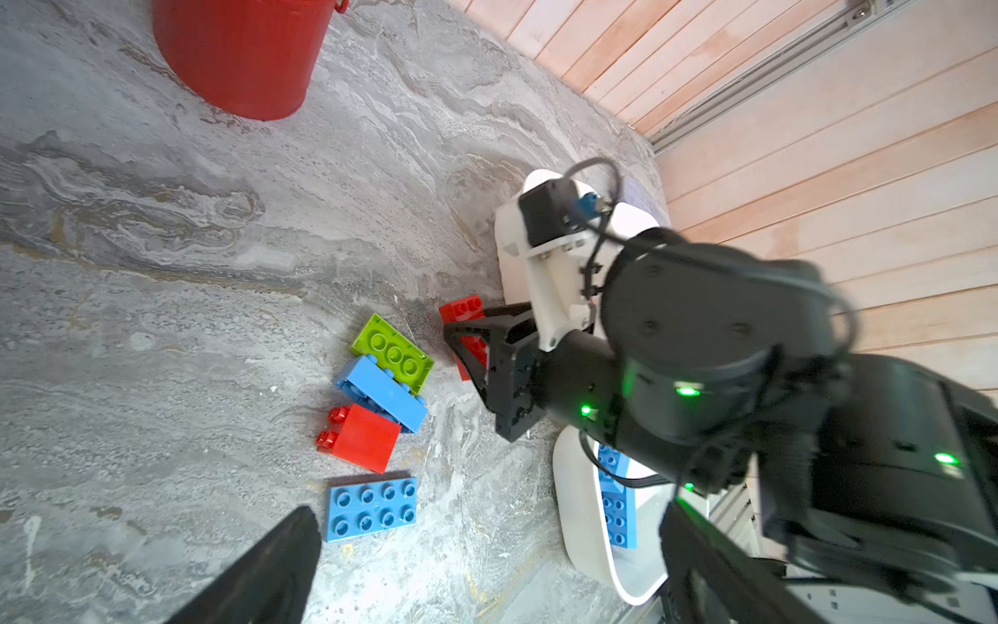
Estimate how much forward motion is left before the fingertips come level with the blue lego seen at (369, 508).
0.104 meters.

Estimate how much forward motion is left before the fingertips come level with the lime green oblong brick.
0.179 meters.

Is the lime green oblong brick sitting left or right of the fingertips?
Left.

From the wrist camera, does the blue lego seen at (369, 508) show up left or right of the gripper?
Left.

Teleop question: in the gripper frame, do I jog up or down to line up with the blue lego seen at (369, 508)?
Down.

